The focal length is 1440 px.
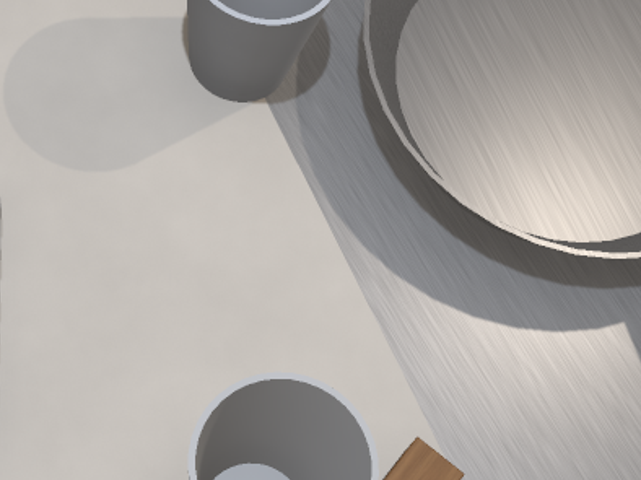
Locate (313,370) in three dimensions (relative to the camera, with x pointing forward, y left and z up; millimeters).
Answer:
(709, 4, -64)

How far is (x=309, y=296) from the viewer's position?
2.377 ft

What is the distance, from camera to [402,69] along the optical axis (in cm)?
78.8

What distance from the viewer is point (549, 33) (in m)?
0.816

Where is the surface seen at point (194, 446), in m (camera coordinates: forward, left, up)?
(0.585, 0.051, -0.084)

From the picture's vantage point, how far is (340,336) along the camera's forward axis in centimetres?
71.9

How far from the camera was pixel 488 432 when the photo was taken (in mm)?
715

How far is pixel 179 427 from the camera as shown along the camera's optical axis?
68.4 centimetres

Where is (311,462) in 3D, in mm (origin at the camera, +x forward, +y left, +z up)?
(654, 4, -101)

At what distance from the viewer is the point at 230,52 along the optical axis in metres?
0.709

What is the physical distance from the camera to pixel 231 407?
61.2cm

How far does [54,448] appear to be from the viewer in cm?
66.9
